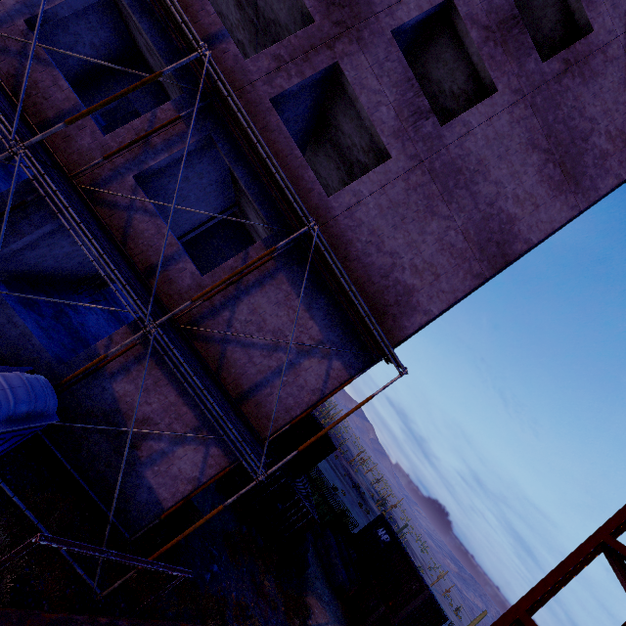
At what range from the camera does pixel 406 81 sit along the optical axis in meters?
8.82

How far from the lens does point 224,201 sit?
1448 cm

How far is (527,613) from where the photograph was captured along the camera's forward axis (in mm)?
10469

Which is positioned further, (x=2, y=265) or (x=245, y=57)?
(x=245, y=57)

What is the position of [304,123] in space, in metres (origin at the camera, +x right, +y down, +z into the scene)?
(-0.32, -7.23, 11.95)

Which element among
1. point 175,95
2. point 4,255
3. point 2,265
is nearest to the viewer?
point 4,255

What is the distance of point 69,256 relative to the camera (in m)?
10.5

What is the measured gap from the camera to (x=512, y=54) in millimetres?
9352

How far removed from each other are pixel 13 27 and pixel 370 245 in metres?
9.75

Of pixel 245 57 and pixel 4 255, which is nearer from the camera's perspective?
pixel 4 255

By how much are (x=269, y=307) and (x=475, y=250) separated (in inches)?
253

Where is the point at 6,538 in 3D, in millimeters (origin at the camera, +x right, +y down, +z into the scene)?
(-5675, 4173, 5793)

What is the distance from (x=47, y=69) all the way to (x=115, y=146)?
2.14 meters

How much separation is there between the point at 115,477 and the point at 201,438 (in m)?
2.27

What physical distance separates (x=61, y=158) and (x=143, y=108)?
9.86 meters

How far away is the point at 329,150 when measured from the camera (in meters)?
12.9

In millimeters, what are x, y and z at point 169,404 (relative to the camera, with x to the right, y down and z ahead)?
(-3709, 2367, 8102)

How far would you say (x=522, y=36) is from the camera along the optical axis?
30.8 feet

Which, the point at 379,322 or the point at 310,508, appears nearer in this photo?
the point at 379,322

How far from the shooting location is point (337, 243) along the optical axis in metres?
8.69

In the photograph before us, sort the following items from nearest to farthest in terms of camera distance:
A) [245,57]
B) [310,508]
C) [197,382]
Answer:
[197,382] < [245,57] < [310,508]

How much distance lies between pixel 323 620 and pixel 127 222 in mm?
19704

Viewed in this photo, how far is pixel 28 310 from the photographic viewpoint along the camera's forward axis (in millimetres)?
9484
